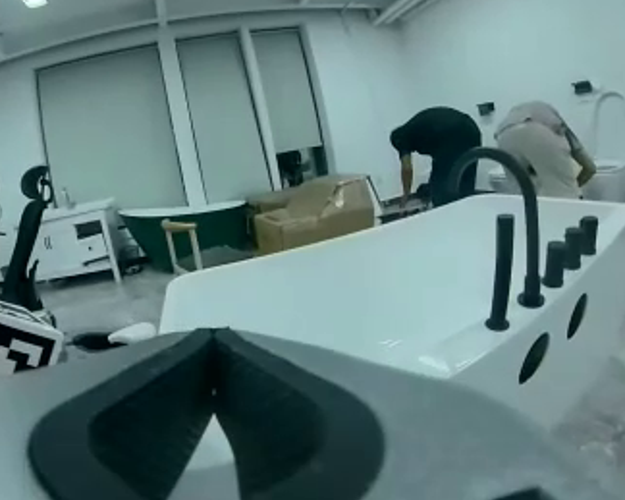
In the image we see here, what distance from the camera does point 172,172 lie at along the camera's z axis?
2923mm

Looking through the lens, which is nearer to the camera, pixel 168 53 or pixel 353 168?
pixel 168 53

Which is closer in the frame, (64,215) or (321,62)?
(64,215)

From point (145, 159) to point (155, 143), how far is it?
0.213 metres

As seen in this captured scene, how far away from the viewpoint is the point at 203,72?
2774mm

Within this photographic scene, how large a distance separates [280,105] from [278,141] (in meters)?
0.462

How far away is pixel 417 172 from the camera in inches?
158.69

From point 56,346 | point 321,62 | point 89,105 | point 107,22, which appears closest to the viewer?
point 56,346

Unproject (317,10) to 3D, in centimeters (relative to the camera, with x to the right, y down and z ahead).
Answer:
(27.4, -302.6, 309.6)

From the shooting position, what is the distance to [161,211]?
2577 millimetres

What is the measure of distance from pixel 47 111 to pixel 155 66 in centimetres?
142.5

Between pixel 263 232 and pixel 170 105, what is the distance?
1.918 metres

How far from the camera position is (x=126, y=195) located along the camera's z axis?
108.97 inches

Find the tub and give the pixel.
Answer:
(365, 292)

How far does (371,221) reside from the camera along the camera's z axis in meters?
2.252

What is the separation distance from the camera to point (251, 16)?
2782 millimetres

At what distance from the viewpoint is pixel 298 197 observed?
8.069ft

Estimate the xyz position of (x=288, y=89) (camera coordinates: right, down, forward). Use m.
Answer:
(-0.207, -1.950, 3.278)
